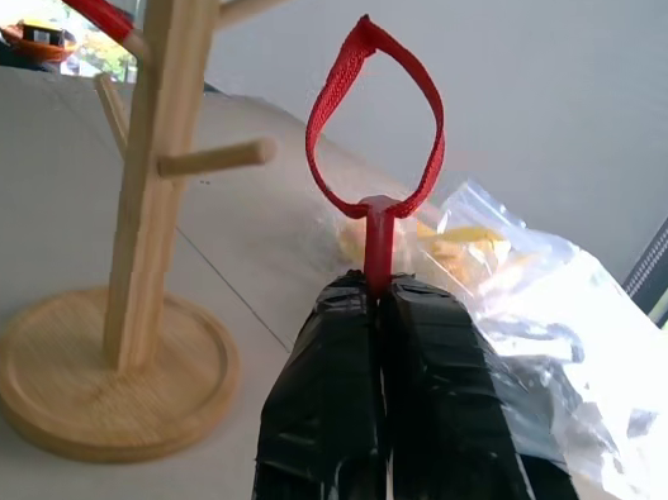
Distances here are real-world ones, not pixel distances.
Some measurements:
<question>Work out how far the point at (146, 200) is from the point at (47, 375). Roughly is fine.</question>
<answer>Around 110mm.</answer>
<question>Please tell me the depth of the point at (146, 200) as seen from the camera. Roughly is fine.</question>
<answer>Around 209mm.</answer>
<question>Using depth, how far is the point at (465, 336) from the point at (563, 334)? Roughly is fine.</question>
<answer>Around 354mm.</answer>
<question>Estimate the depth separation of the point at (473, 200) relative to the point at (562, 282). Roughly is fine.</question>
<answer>Around 153mm.</answer>
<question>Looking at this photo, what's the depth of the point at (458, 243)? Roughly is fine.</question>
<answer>Around 386mm.</answer>
